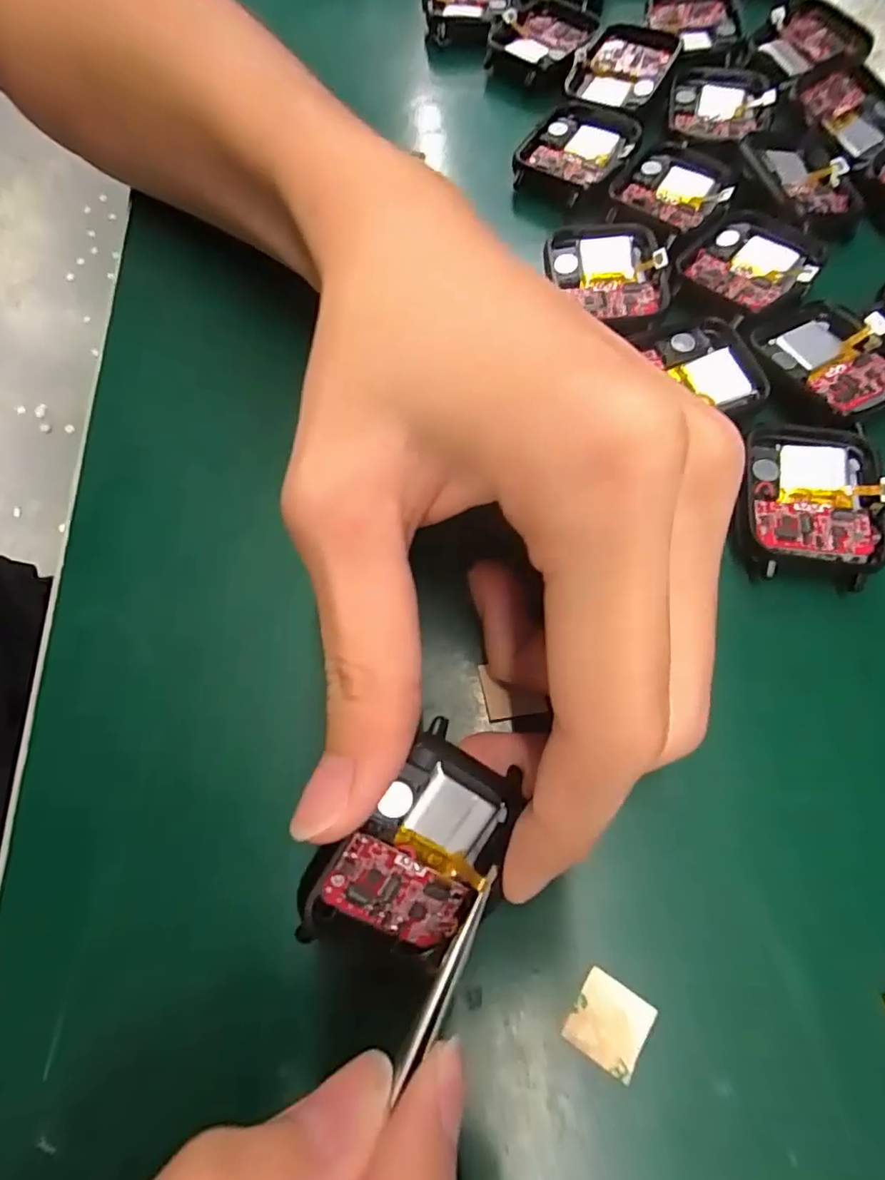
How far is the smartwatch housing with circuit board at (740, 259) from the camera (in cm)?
18.3
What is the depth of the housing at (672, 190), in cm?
19.9
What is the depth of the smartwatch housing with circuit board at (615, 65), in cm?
22.3
